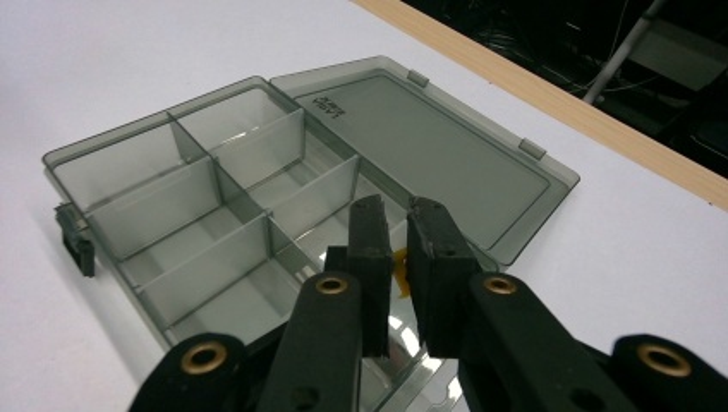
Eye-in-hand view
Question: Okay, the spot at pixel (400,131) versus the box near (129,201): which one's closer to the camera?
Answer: The box near (129,201).

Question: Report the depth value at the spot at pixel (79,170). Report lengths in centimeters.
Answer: Around 19.3 cm.

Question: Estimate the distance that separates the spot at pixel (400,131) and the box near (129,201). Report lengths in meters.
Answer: Around 0.191 m.

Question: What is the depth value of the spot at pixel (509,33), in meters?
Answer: Around 1.840 m.

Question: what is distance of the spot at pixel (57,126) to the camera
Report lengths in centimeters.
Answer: Around 25.2 cm.

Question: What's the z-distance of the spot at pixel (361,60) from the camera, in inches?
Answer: Around 12.9 in.

